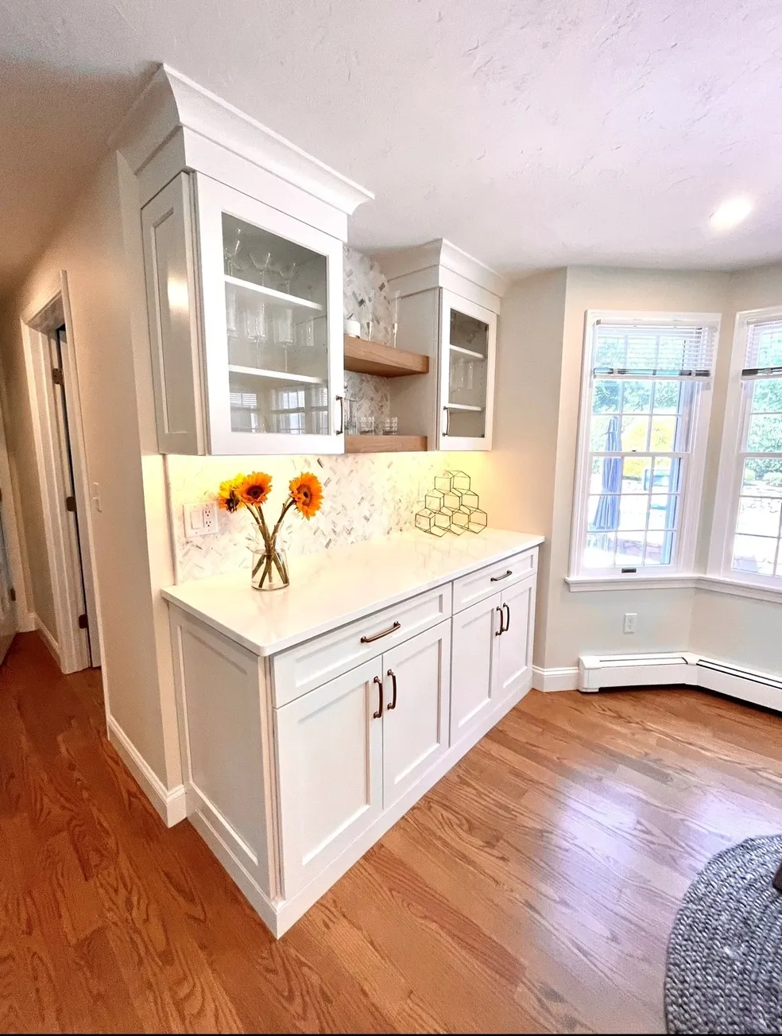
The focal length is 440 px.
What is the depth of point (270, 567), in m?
1.522
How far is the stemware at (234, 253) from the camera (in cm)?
134.2
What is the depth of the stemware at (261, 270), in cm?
144.2
